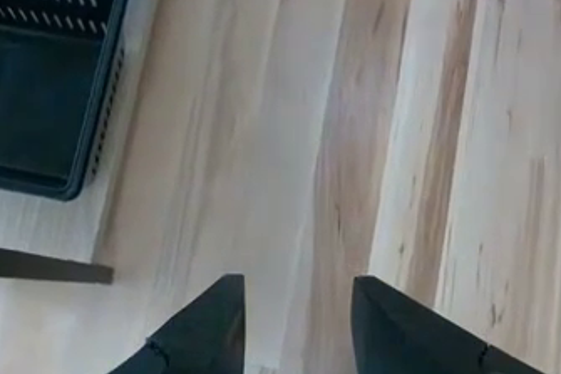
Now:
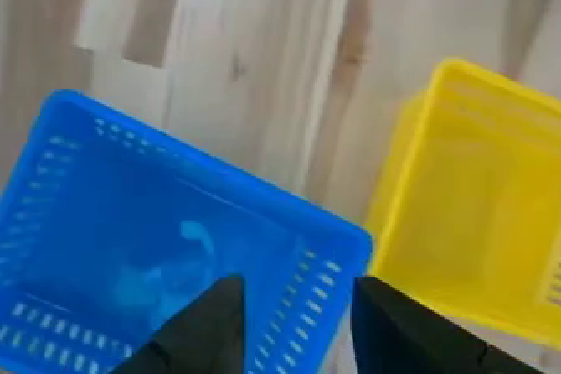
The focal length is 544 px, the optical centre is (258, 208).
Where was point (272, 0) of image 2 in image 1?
[518, 256]
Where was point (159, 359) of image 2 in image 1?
on the gripper
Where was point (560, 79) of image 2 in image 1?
out of view
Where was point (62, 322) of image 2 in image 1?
out of view
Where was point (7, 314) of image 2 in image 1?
out of view
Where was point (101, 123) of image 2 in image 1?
out of view
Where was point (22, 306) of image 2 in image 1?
out of view
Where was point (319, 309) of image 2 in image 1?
out of view
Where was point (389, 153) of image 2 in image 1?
out of view
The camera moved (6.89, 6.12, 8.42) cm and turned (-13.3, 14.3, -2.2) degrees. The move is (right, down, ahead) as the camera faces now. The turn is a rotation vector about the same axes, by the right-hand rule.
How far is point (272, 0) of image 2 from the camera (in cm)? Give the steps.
In image 1: (518, 256)
Lens distortion: small
With the camera's turn undone = (518, 256) rotated by (13.3, -14.3, 2.2) degrees = (367, 136)
Disparity in y = 136 − 0 = 136 px
Pixels from centre = 136 − 208 = -72 px
Depth = (focal length × move down − pixels from centre × move ahead) ÷ disparity = (544 × 6.12 − (-72) × 8.42) ÷ 136 = (3329.28 − (-606.24)) ÷ 136 = 3935.52 ÷ 136 = 28.9 cm
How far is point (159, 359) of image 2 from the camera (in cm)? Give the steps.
In image 1: it moves with the camera, so can't triangulate
Depth ≈ 6.9 cm
